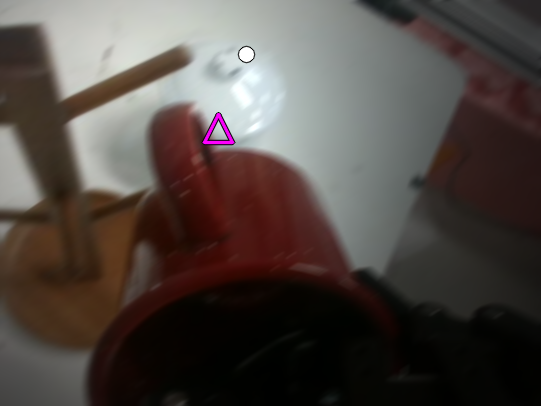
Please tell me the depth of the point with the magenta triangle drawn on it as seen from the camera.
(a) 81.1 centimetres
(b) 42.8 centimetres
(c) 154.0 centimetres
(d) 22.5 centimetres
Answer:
b
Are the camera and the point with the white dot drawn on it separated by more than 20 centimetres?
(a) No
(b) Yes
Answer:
b
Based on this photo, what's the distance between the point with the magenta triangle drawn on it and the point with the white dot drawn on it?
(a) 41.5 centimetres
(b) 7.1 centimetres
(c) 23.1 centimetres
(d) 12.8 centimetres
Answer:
b
